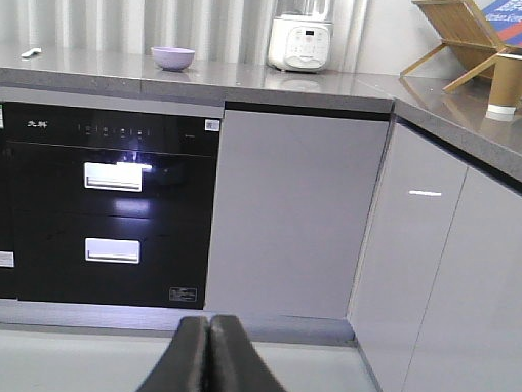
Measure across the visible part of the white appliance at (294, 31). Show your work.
True size: about 20.6 cm
Edges: (272, 29), (331, 35)
Apparent size = sqrt((331 - 272)^2 + (35 - 29)^2) = 59 px
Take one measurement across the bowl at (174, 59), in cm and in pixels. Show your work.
True size: about 11.3 cm
Edges: (154, 59), (192, 59)
Apparent size = 192 - 154 = 38 px
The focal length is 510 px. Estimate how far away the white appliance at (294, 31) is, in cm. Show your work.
Depth = focal length * true size / apparent size = 510 * 20.6 / 59 = 178.1 cm
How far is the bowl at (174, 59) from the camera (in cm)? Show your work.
Depth = focal length * true size / apparent size = 510 * 11.3 / 38 = 151.7 cm
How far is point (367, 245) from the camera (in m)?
1.54
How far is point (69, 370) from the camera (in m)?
1.50
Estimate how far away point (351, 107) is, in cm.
138.4
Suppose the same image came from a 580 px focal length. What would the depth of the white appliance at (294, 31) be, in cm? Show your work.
Depth = focal length * true size / apparent size = 580 * 20.6 / 59 = 202.5 cm
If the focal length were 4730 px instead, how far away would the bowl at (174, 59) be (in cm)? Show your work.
Depth = focal length * true size / apparent size = 4730 * 11.3 / 38 = 1406.6 cm
